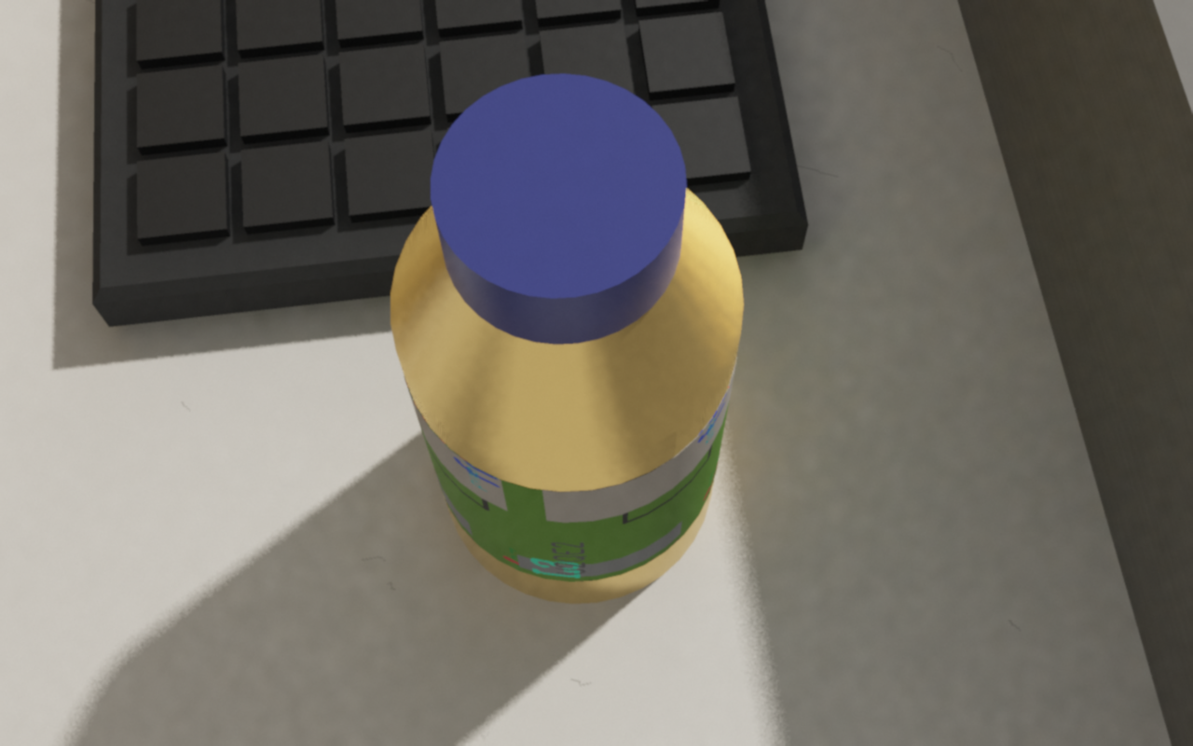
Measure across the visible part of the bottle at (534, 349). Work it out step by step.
True size: about 4.7 cm
Endpoints: (409, 391), (741, 281)
Apparent size = sqrt((741 - 409)^2 + (391 - 281)^2) = 350 px
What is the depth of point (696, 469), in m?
0.23
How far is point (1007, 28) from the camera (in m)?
0.29
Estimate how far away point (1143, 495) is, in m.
0.25
